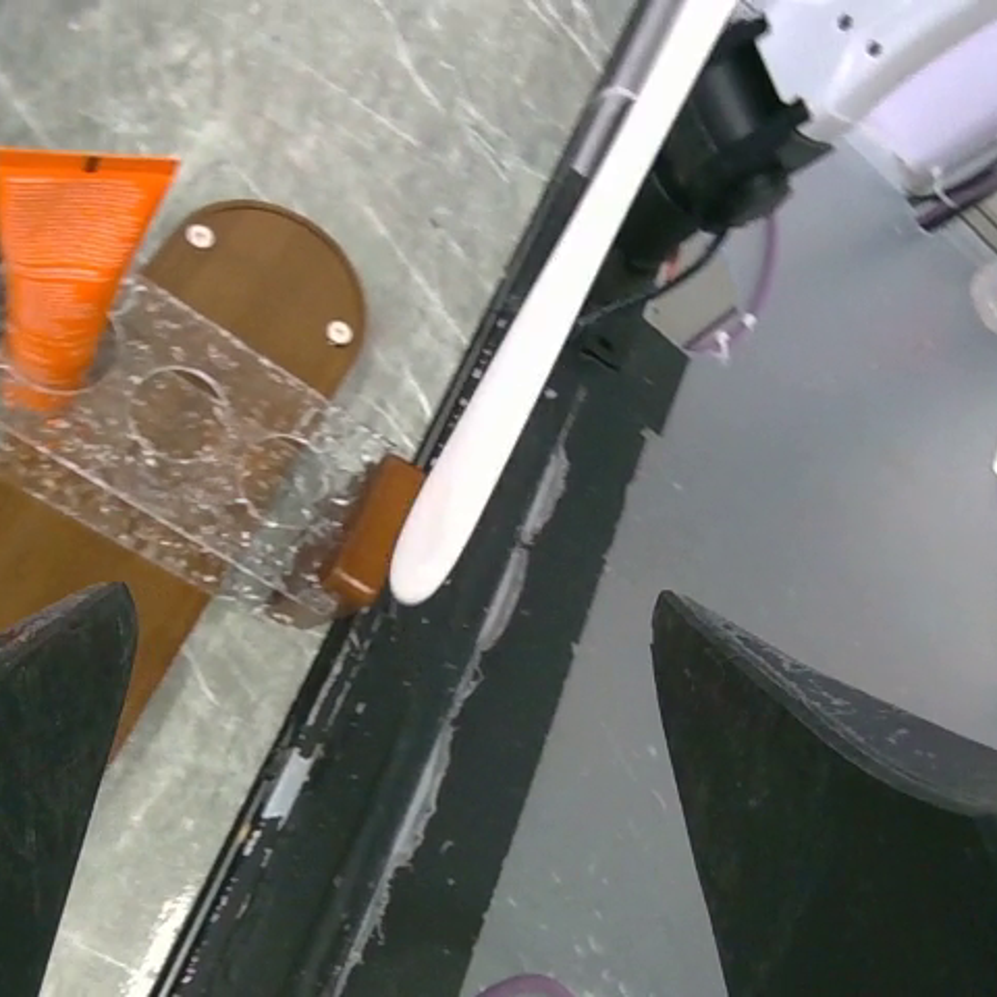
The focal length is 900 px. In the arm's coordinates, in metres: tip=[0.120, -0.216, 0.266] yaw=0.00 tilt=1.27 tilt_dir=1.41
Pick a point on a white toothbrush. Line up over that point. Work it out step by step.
White toothbrush: at (499, 406)
Where the gripper would land: (127, 732)
Offset right in the picture ≈ 0.022 m
Offset up in the picture ≈ 0.043 m
Picture right, in the arm's axes = (cos(yaw), sin(yaw)) = (cos(0.00), sin(0.00)) = (1.000, 0.000)
Picture up, in the arm's axes = (-sin(yaw), cos(yaw)) = (0.000, 1.000)
Move = offset right × picture right + offset up × picture up = 0.022 × (1.000, 0.000) + 0.043 × (0.000, 1.000) = (0.022, 0.043) m
New position = tip + move = (0.120, -0.216) + (0.022, 0.043) = (0.142, -0.173) m
Distance to move = √(0.022² + 0.043²) = 0.048 m
Lined up already (within 0.02 m)? 0.048 ≥ 0.02, so no
